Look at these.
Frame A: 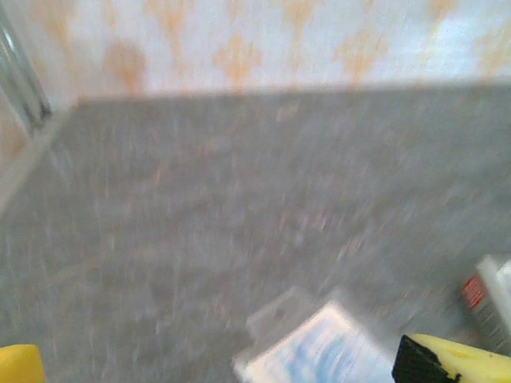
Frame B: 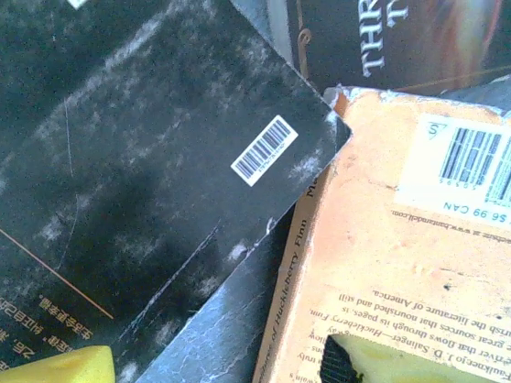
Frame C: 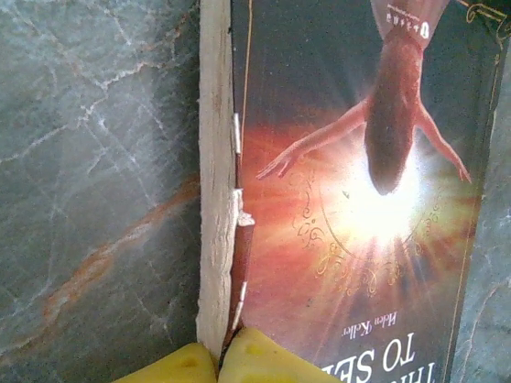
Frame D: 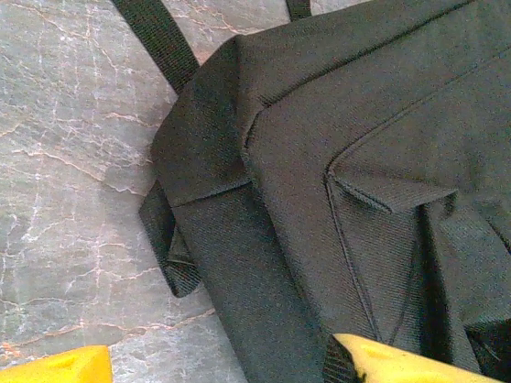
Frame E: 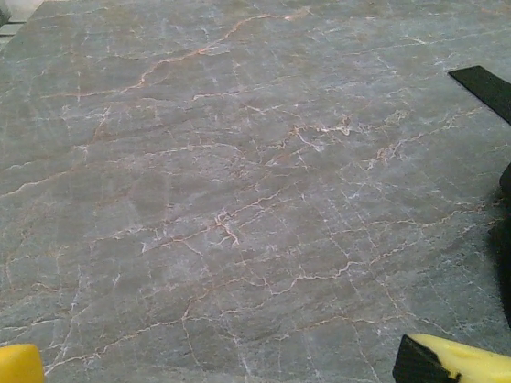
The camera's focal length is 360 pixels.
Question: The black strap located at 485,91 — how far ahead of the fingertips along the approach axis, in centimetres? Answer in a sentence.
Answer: Moving straight along its axis, the tool tip reaches the level of the black strap located at 485,91 after 20.0 centimeters.

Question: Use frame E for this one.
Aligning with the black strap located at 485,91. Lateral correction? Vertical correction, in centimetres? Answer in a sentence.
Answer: The planar move that aligns the end effector with the black strap located at 485,91 is 18.8 centimeters to the right and 4.5 centimeters up.

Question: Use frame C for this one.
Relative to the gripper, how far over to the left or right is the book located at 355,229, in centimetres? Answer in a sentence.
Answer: The side-to-side move that centers the gripper on the book located at 355,229 is 4.3 centimeters to the right.

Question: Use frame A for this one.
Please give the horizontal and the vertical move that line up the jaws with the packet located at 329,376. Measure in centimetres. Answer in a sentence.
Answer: In the wrist camera view, aligning the jaws with the packet located at 329,376 takes a move of 6.6 centimeters to the right and 10.2 centimeters down.

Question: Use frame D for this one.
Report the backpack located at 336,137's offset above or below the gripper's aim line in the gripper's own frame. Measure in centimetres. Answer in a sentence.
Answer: In the tool frame, the up-or-down offset from the tool line to the backpack located at 336,137 is 3.8 centimeters up.

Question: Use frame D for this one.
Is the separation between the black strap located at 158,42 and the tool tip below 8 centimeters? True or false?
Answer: False

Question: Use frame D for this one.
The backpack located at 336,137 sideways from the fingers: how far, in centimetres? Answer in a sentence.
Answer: In the left-right direction, the backpack located at 336,137 is displaced from the claw by 4.9 centimeters to the right.

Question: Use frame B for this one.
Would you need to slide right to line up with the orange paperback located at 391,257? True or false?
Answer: True

